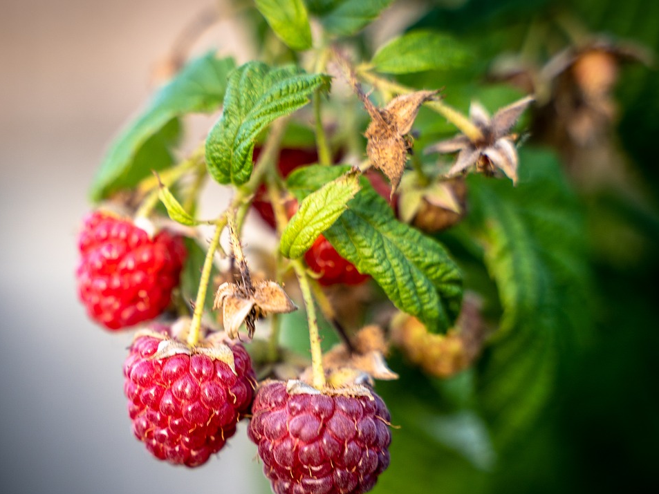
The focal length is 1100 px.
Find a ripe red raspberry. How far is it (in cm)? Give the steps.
Location: (321, 442)
Edges: (252, 419), (388, 465)
Apparent size = √((388 − 252)² + (465 − 419)²) = 144 px
Actual size ≈ 2.0 cm
Distance = focal length × actual size / apparent size = 1100 × 2.0 / 144 = 15.3 cm
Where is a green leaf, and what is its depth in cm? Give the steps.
Location: (531, 285)
Edges: (523, 425), (536, 152)
Apparent size = √((536 − 523)² + (425 − 152)²) = 273 px
Actual size ≈ 4.9 cm
Distance = focal length × actual size / apparent size = 1100 × 4.9 / 273 = 19.7 cm
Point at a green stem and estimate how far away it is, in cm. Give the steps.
Location: (205, 281)
Edges: (189, 345), (225, 212)
Apparent size = √((225 − 189)² + (345 − 212)²) = 138 px
Actual size ≈ 1.9 cm
Distance = focal length × actual size / apparent size = 1100 × 1.9 / 138 = 15.1 cm
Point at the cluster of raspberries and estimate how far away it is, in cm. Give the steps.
Location: (223, 381)
Edges: (80, 264), (364, 492)
Apparent size = √((364 − 80)² + (492 − 264)²) = 364 px
Actual size ≈ 5.1 cm
Distance = focal length × actual size / apparent size = 1100 × 5.1 / 364 = 15.4 cm
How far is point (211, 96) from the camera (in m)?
0.172
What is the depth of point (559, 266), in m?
0.197
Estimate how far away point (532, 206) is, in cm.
19.9
